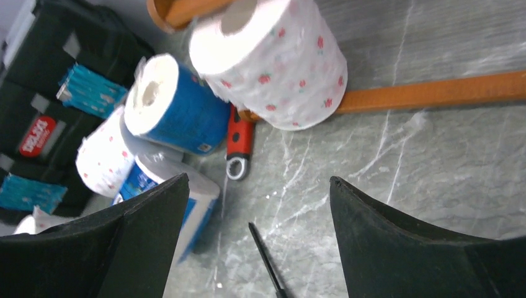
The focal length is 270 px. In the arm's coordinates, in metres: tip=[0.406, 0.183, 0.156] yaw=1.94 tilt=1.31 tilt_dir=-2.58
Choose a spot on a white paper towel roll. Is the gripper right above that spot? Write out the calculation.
White paper towel roll: pixel (267, 57)
Going straight down, the gripper lands at: (349, 212)
Error right in the picture ≈ -0.003 m
Error up in the picture ≈ 0.095 m
Picture right, in the arm's axes = (cos(yaw), sin(yaw)) = (cos(1.94), sin(1.94)) = (-0.361, 0.933)
Picture up, in the arm's axes = (-sin(yaw), cos(yaw)) = (-0.933, -0.361)
Move = error right × picture right + error up × picture up = -0.003 × (-0.361, 0.933) + 0.095 × (-0.933, -0.361) = (-0.088, -0.037) m
Goal = tip + move = (0.406, 0.183) + (-0.088, -0.037) = (0.318, 0.146) m
Distance to move = √((-0.088)² + (-0.037)²) = 0.095 m
Lined up (within 0.02 m)? 0.095 ≥ 0.02, so no
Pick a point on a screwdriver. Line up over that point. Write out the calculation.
Screwdriver: pixel (275, 282)
Going straight down, the gripper lands at: (349, 212)
Error right in the picture ≈ -0.083 m
Error up in the picture ≈ -0.064 m
Picture right, in the arm's axes = (cos(yaw), sin(yaw)) = (cos(1.94), sin(1.94)) = (-0.361, 0.933)
Picture up, in the arm's axes = (-sin(yaw), cos(yaw)) = (-0.933, -0.361)
Move = error right × picture right + error up × picture up = -0.083 × (-0.361, 0.933) + (-0.064) × (-0.933, -0.361) = (0.090, -0.054) m
Goal = tip + move = (0.406, 0.183) + (0.090, -0.054) = (0.496, 0.129) m
Distance to move = √(0.090² + (-0.054)²) = 0.105 m
Lined up before moving (within 0.02 m)? 0.105 ≥ 0.02, so no
